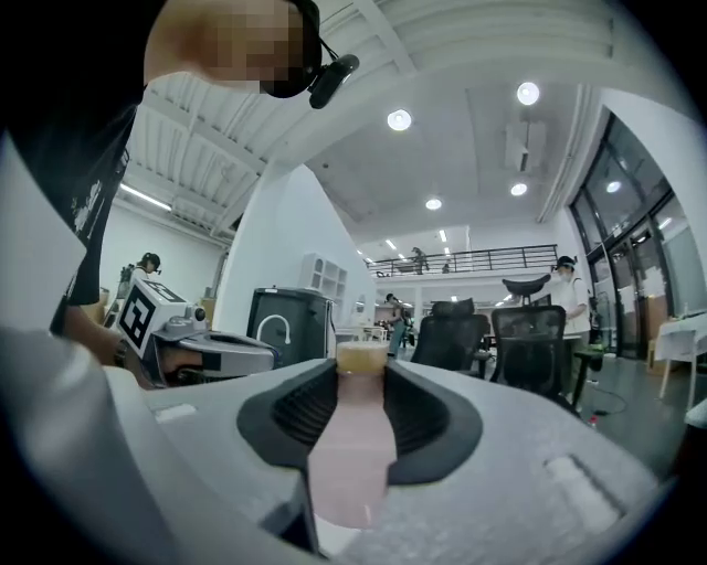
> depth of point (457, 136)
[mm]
About 3178 mm.
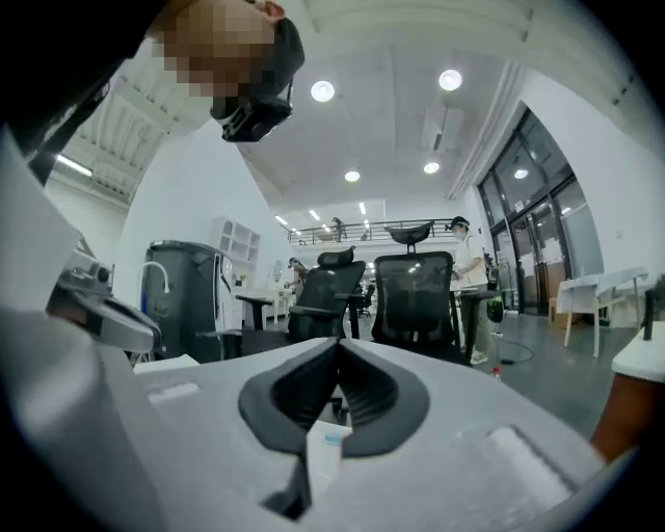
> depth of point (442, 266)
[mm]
About 877 mm.
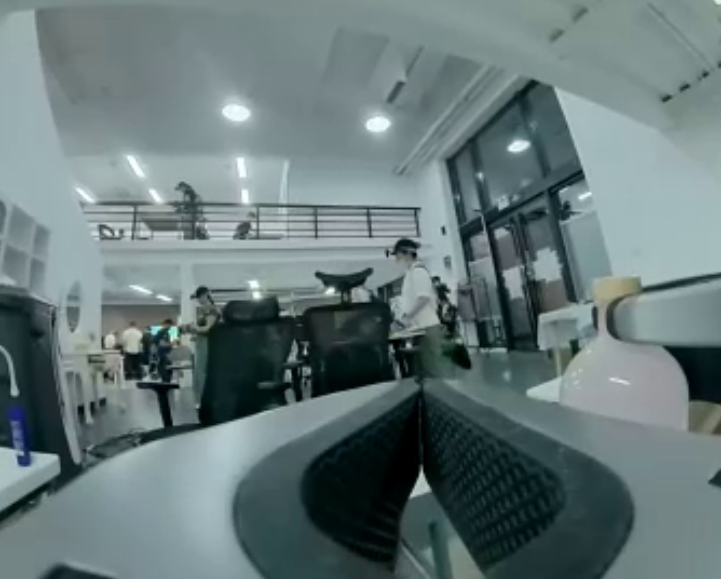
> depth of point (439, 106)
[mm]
About 5606 mm.
